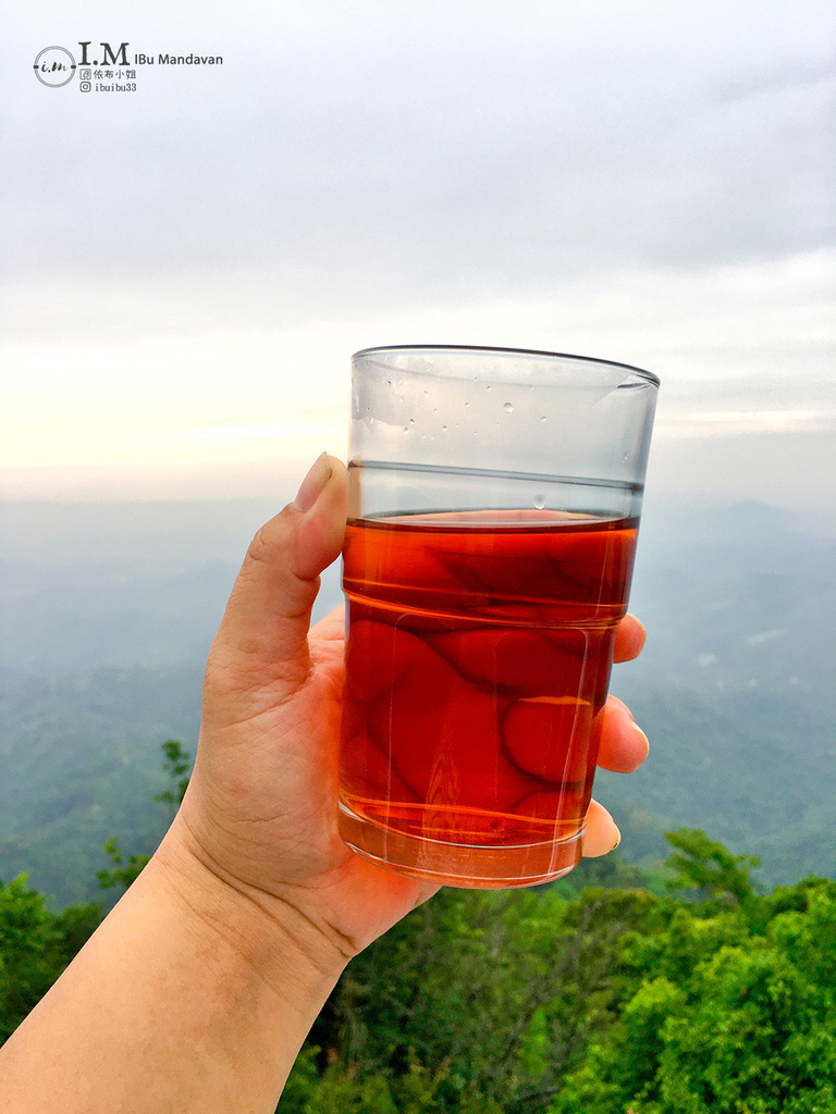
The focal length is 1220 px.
**From this photo, how wide is the clear glass tumbler at [482, 601]?**
66 mm

**From end to end, how long is the clear glass tumbler at [482, 601]?**
127 mm

**Please tell me the depth of the clear glass tumbler at [482, 601] as seen from the camera.**
284 mm

